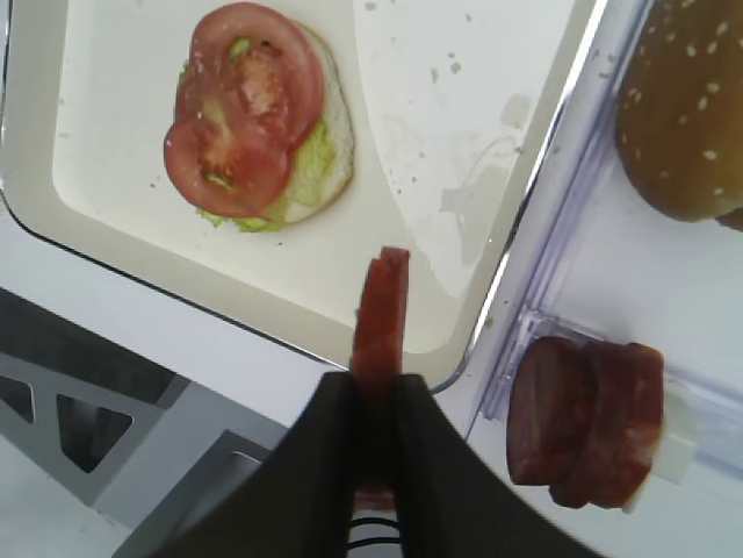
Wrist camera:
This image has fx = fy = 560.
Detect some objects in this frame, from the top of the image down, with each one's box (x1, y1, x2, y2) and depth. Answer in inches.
- white tray: [0, 0, 596, 387]; 9.2 in
- brown sesame bun: [616, 0, 743, 222]; 5.8 in
- red tomato slice: [189, 2, 324, 146]; 9.1 in
- clear plastic container: [482, 13, 743, 479]; 9.1 in
- red tomato slice: [165, 119, 290, 219]; 9.8 in
- gray metal frame: [0, 353, 188, 505]; 17.2 in
- gray metal frame: [113, 431, 269, 558]; 20.1 in

